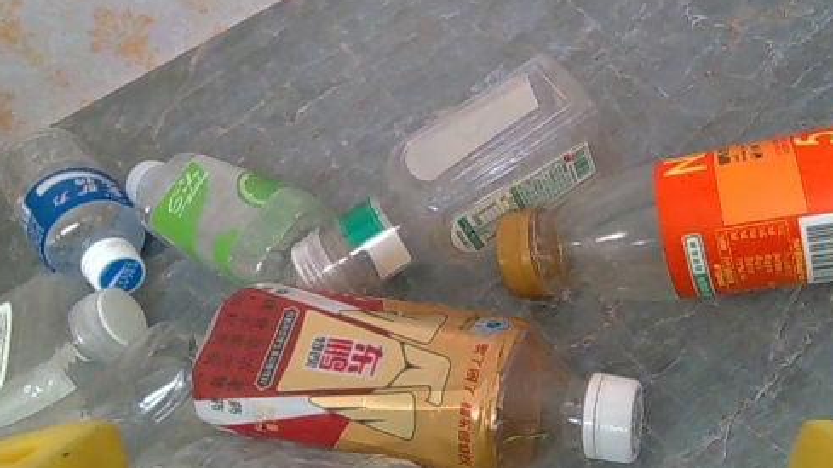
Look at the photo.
[request] Reading the image line by line, starting at the top like a page of text, which of the orange-label bottle near (779,211) or the white cap near (612,416) comes later?
Options: the orange-label bottle | the white cap
[reply] the white cap
[request] Which way should the gripper move sideways to back away from the orange-label bottle near (779,211), right or left, from the camera's view?
Options: right | left
[reply] left
[request] Approaching the white cap near (612,416) to sweep it over to the orange-label bottle near (779,211): come at it from the right or left, in camera terms?
Options: right | left
[reply] left
[request] Is it true that the white cap near (612,416) is anywhere but the right half of the image?
Options: no | yes
[reply] no
